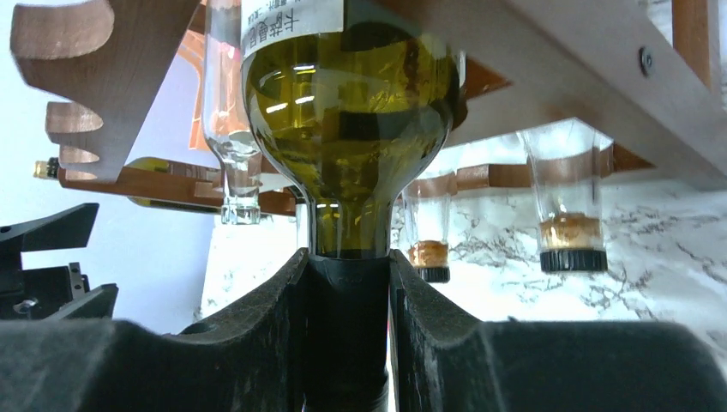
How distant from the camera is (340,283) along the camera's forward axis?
105 millimetres

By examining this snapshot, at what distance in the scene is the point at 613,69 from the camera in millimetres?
104

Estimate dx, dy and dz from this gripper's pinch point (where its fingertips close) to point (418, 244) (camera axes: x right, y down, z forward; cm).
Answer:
(4.1, 0.5, 10.2)

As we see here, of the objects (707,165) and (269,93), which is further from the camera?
(707,165)

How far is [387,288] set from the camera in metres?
0.12

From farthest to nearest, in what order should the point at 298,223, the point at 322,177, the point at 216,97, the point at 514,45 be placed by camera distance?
1. the point at 298,223
2. the point at 216,97
3. the point at 322,177
4. the point at 514,45

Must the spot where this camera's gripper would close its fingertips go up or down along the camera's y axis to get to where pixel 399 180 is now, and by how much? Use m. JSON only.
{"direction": "up", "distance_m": 0.028}

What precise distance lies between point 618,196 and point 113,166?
329 millimetres

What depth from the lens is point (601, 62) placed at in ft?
0.33

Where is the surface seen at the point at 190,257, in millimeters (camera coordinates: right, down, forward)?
(-433, 121, 918)

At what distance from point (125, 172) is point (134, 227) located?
1.815 ft

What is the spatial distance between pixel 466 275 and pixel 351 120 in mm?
216

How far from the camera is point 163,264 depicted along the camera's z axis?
88.3cm

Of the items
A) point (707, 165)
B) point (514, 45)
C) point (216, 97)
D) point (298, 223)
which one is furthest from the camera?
point (298, 223)

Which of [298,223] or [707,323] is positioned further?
[298,223]

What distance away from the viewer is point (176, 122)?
867 mm

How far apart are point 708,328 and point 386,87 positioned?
0.19 metres

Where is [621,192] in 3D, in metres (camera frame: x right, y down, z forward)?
(0.144, -0.009, 0.208)

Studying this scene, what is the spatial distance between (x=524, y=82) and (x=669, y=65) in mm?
67

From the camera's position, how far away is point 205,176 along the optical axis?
42.0 centimetres

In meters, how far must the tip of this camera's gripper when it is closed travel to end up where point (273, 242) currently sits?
0.47

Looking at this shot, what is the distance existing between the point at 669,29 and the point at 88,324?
0.889 feet

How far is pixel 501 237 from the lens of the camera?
265mm

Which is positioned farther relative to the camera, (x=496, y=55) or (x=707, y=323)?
(x=707, y=323)

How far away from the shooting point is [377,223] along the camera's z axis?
0.12 metres

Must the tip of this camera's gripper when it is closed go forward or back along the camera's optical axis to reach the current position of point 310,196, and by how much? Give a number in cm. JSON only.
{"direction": "back", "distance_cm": 2.8}

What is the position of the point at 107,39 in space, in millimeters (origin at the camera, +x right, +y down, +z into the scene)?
(-76, -50, 109)
